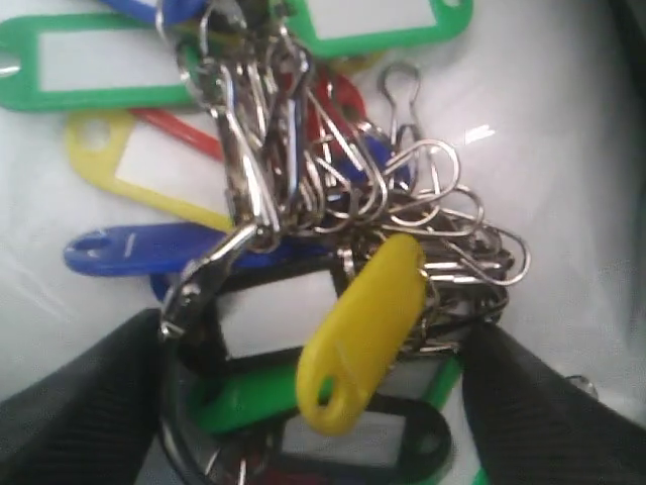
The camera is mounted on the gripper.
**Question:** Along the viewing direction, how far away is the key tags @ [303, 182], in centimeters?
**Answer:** 10.3

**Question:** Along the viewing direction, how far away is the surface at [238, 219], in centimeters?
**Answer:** 10.2

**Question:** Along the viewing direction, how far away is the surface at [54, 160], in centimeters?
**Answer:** 10.9

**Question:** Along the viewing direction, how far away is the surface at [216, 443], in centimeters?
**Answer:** 11.0

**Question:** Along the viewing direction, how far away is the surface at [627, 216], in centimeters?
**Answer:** 13.7

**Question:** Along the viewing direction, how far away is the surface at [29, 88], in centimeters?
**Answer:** 10.1

